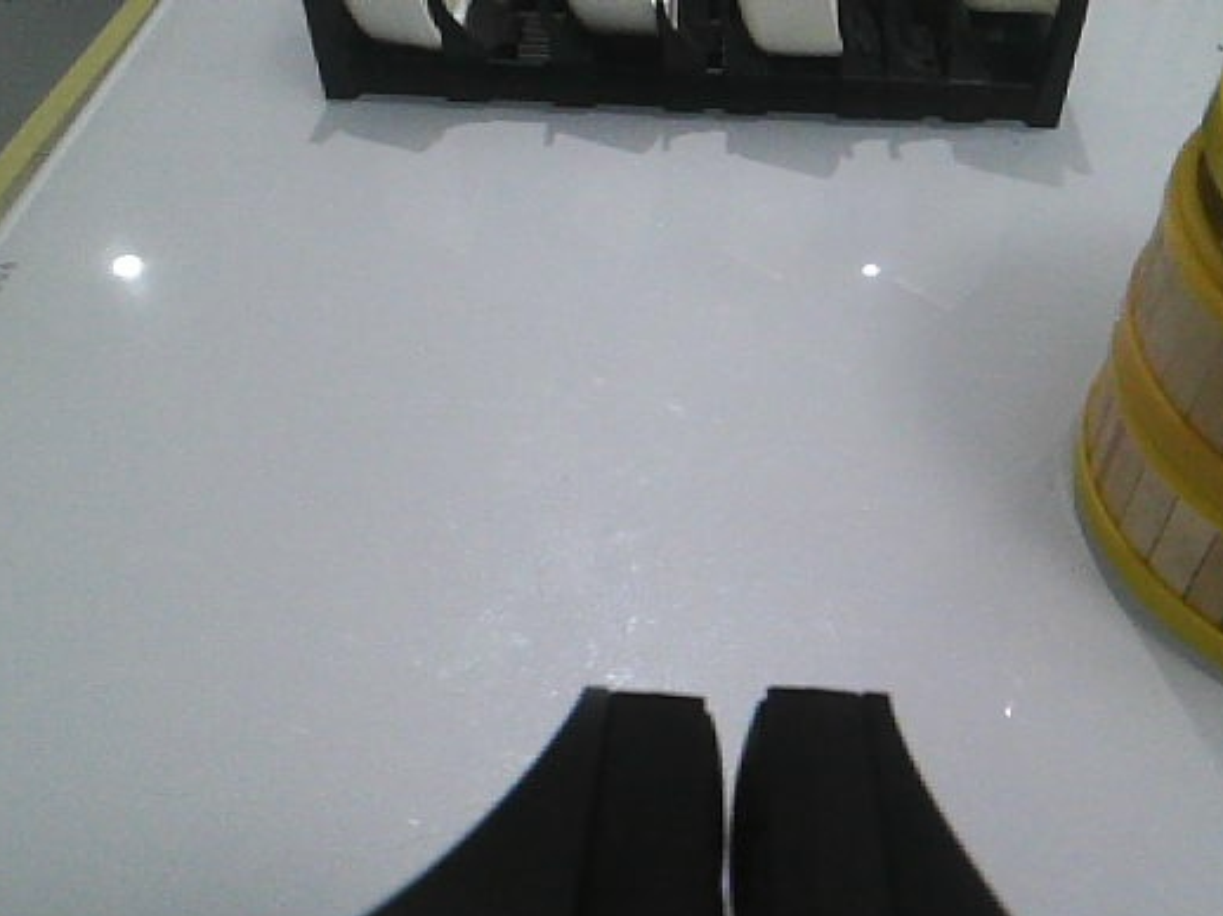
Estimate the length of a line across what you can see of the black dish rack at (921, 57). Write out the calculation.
Physical size ≈ 40.0 cm
Edges: (319, 63), (1073, 63)
Apparent size = 1073 - 319 = 754 px
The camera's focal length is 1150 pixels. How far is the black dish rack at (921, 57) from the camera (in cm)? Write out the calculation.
Depth = focal length × physical size / apparent size = 1150 × 40.0 / 754 = 61.0 cm
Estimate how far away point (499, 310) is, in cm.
52.0
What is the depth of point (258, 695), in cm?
38.2
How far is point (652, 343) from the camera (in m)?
0.509
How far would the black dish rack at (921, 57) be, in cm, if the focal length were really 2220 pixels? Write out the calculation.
Depth = focal length × physical size / apparent size = 2220 × 40.0 / 754 = 117.8 cm
